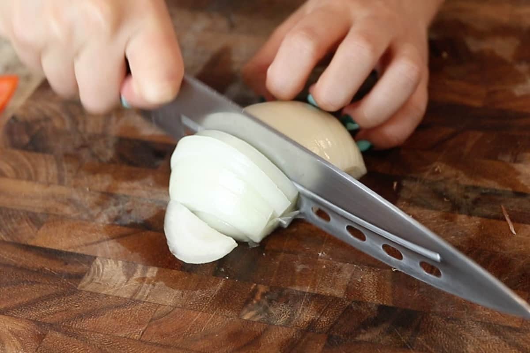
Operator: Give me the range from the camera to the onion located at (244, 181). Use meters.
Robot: 0.450 meters
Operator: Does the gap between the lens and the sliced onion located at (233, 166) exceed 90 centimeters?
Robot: No
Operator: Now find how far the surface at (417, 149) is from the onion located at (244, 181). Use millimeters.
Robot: 114 millimeters
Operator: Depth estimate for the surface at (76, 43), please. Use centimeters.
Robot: 45.8 centimeters
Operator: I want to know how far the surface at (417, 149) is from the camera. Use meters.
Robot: 0.507 meters
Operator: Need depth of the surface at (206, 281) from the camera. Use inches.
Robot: 17.8 inches
